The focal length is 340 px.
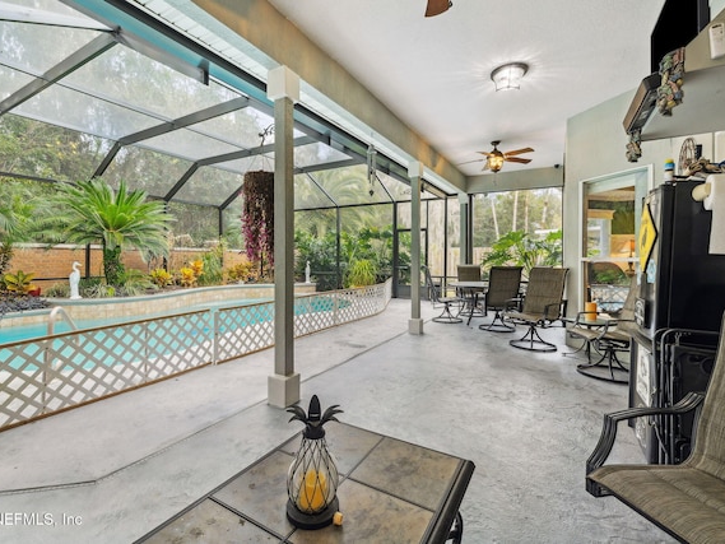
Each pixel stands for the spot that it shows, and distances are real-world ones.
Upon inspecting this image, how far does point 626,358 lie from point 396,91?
174 inches

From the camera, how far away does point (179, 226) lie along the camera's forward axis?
10.2 meters

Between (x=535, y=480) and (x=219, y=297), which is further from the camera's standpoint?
(x=219, y=297)

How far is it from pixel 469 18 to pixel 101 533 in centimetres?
402

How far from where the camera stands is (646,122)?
8.32 feet

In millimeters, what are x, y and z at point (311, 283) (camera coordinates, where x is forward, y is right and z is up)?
(10537, -1590, -352)

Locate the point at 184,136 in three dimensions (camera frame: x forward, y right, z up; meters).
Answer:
(7.20, -3.82, 2.88)

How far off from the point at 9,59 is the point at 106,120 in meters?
1.91

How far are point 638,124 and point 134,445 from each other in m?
4.16

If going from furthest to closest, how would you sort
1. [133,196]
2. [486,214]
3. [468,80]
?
[486,214]
[133,196]
[468,80]

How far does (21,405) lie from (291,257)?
2.34 metres

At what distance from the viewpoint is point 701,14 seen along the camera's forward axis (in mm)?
2059

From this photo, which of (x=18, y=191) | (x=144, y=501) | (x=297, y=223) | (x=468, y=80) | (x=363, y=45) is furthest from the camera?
(x=297, y=223)

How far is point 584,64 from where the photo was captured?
361cm

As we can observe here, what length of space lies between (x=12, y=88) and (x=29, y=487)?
21.2 feet

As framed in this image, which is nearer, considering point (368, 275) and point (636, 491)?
point (636, 491)

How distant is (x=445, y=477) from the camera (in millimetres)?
1284

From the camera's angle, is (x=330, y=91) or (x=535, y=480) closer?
(x=535, y=480)

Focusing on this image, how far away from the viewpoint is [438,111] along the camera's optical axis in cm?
466

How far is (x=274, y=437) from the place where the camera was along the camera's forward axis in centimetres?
238

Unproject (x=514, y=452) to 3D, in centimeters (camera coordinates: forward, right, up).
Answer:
(229, 99, -118)

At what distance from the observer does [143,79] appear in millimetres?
5044

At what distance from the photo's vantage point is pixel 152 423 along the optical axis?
253 cm
